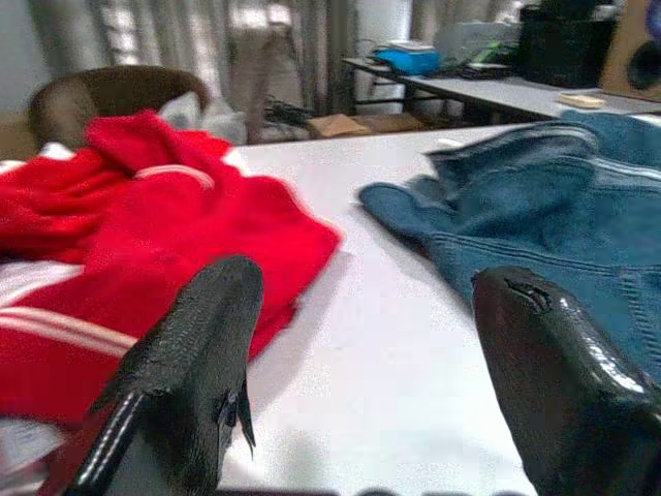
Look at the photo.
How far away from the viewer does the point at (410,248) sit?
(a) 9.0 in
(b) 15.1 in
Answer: b
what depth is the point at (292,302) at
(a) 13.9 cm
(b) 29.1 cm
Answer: b
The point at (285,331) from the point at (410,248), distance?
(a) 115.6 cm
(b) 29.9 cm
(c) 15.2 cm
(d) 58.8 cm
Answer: c
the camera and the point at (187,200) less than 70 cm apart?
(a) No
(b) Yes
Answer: b
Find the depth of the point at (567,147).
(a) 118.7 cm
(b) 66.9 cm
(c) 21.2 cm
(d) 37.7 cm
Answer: d
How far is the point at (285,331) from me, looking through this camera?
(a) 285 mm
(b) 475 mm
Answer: a
